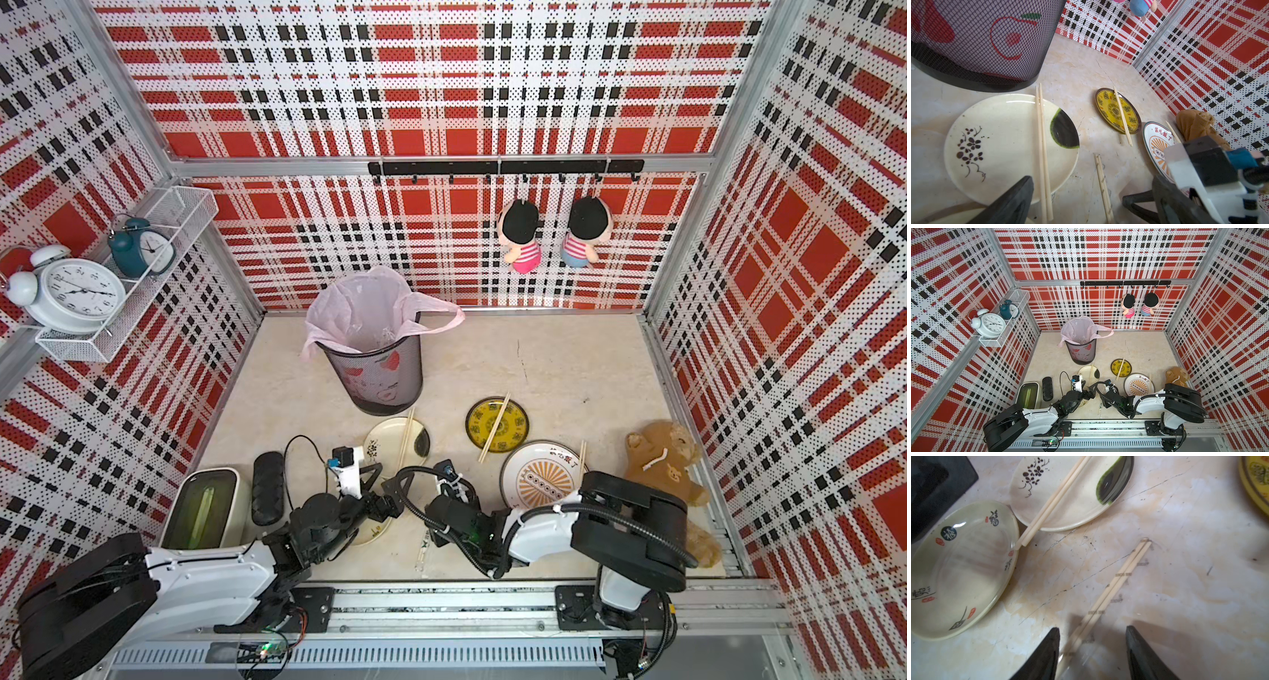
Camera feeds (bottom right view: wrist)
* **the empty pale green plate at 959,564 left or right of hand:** left
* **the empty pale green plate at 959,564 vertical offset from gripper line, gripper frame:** 19 millimetres up
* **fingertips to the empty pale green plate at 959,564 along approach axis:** 79 millimetres
